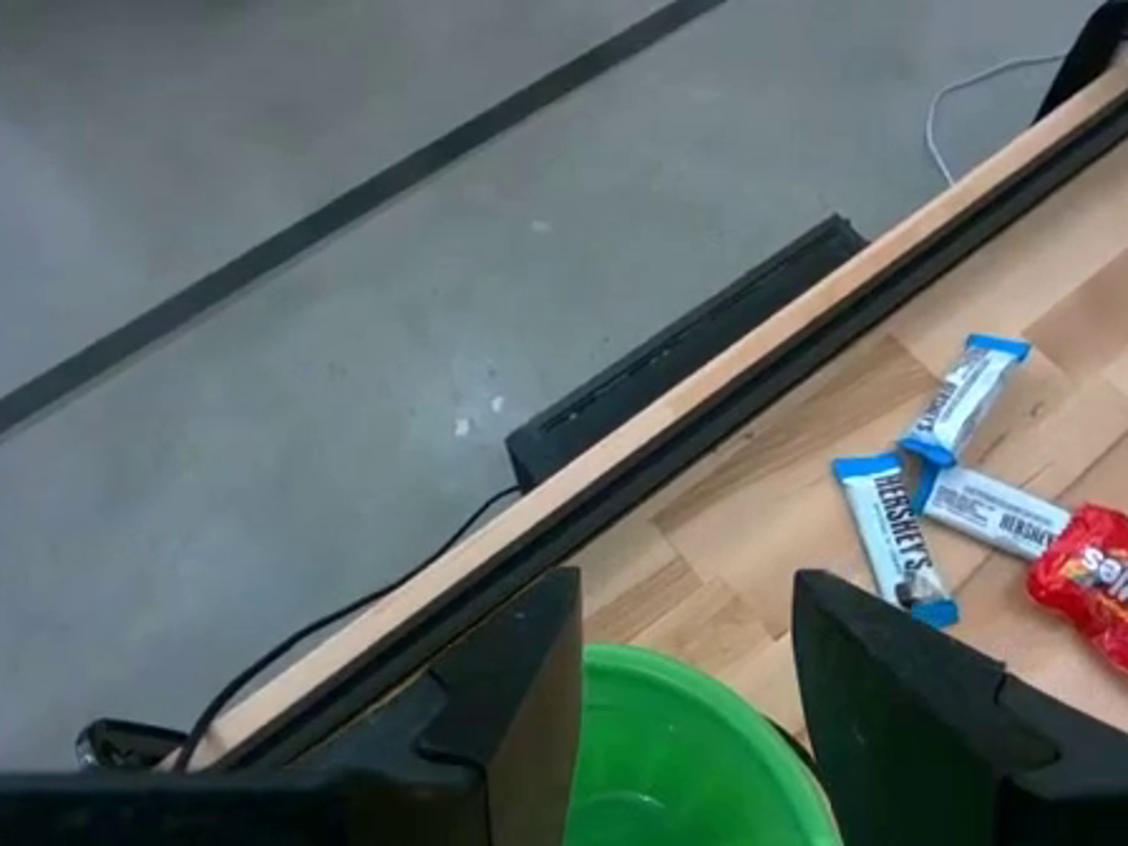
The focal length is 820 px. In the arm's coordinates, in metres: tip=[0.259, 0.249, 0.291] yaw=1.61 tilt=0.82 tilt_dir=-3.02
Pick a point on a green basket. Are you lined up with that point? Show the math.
Green basket: at (701, 827)
Spot straight below the gripper: (694, 777)
Error right in the image ≈ 0.002 m
Error up in the image ≈ -0.016 m
Image right, in the arm's axes = (cos(yaw), sin(yaw)) = (cos(1.61), sin(1.61)) = (-0.039, 0.999)
Image up, in the arm's axes = (-sin(yaw), cos(yaw)) = (-0.999, -0.039)
Move = error right × image right + error up × image up = 0.002 × (-0.039, 0.999) + (-0.016) × (-0.999, -0.039) = (0.016, 0.003) m
Goal = tip + move = (0.259, 0.249) + (0.016, 0.003) = (0.275, 0.252) m
Length of the move = √(0.016² + 0.003²) = 0.016 m
Lined up (within 0.02 m)? 0.016 < 0.02, so yes
